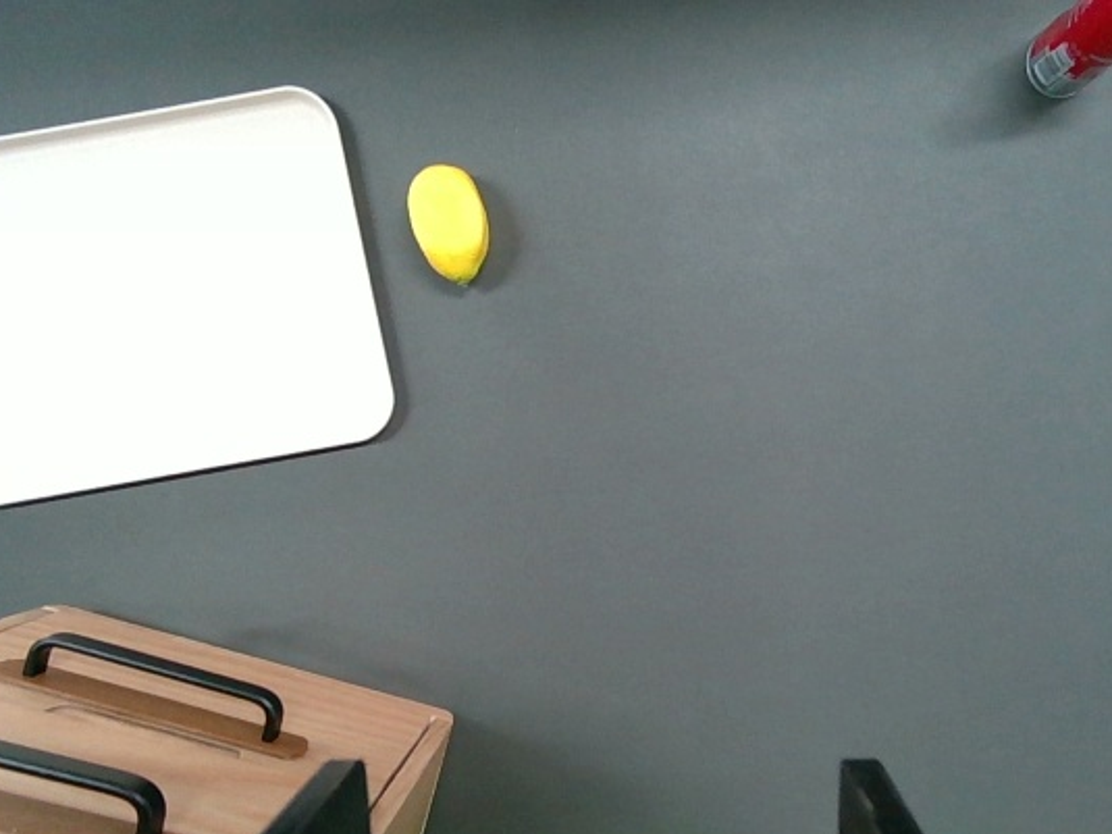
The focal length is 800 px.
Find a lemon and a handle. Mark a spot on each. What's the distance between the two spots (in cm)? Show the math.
Lemon: at (449, 219), depth ≈ 57.4 cm
Handle: at (88, 645), depth ≈ 52.9 cm
Offset across the image ≈ 37.8 cm
Depth offset = 57.4 − 52.9 = 4.5 cm
Total distance = √(offset across the image² + depth offset²) = √(37.8² + 4.5²) = 38.1 cm
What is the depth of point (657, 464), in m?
0.638
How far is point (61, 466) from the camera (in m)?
0.623
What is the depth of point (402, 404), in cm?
62.6
